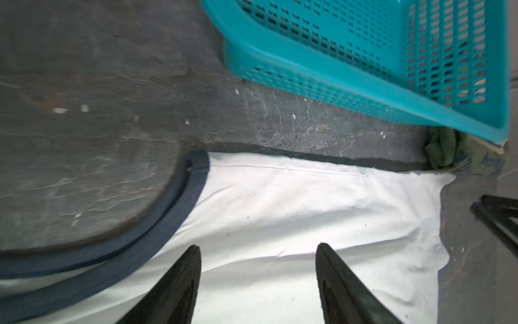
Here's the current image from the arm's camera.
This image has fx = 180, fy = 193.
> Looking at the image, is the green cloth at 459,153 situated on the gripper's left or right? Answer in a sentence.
Measured against the claw, the green cloth at 459,153 lies right.
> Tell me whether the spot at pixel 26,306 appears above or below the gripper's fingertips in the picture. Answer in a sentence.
The spot at pixel 26,306 appears below the gripper's fingertips in the picture.
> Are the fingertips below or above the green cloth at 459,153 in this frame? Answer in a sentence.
The fingertips appear below the green cloth at 459,153 in the frame.
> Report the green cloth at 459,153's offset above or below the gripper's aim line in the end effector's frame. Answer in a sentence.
The gripper's vertical error to the green cloth at 459,153, expressed in its own frame, is 4.2 cm down.
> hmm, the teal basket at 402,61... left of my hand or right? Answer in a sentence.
In the photo, the teal basket at 402,61 is found to the right of the gripper.
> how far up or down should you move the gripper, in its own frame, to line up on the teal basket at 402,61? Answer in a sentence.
In the gripper's frame, the teal basket at 402,61 sits relative to its pointing line, up or down, at 8.5 cm up.
